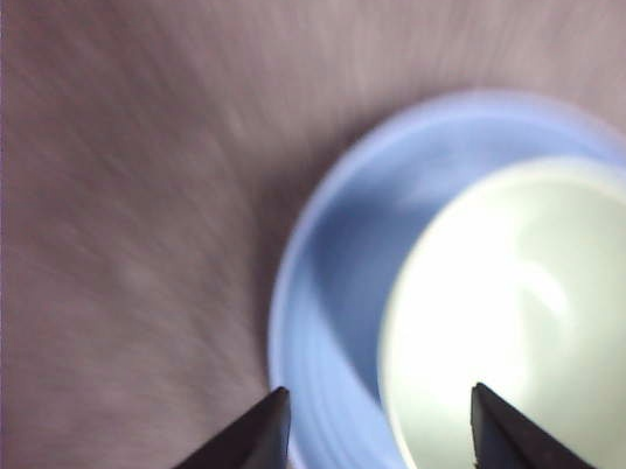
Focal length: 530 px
Looking through the gripper camera, what's the vertical distance between the gripper's aim line and the blue plate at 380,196? [centimeters] Positive means down.
-2.3
Tell me the along-axis distance from the gripper's tips to the bowl at 562,287. [centimeters]
12.6
Before grasping the bowl at 562,287, does the gripper need to go left?
No.
